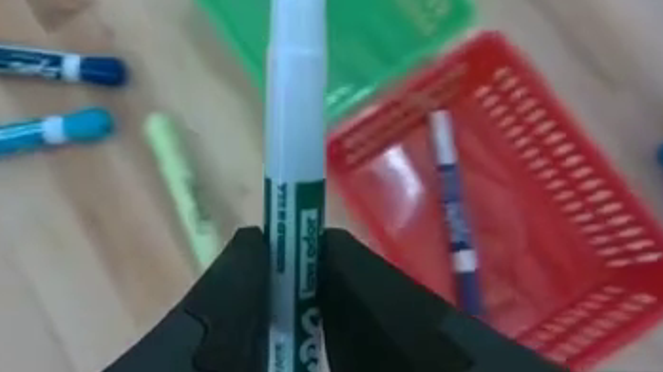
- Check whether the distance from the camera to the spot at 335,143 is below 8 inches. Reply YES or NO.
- NO
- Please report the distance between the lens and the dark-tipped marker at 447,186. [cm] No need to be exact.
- Roughly 35 centimetres from the viewpoint.
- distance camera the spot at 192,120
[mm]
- Estimated at 368 millimetres.
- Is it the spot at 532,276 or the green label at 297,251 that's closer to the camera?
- Looks like the green label at 297,251.
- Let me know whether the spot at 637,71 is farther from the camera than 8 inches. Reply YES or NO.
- YES
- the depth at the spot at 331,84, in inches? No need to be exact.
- About 15 inches from the camera.
